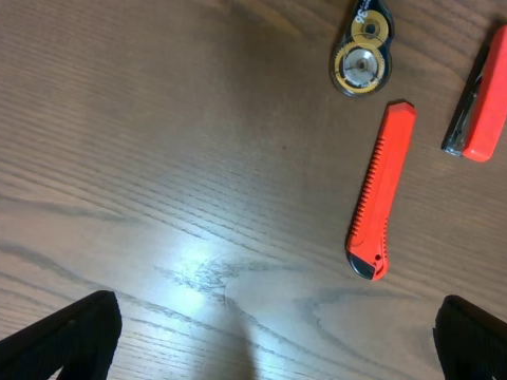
Before grasping the red cutter near (365, 243), should you move the gripper right?
[A] No [B] Yes

B

How far forward of the tool tip is the red cutter near (365, 243), along the tool axis?
[A] 3.4 in [B] 12.3 in [C] 6.5 in

C

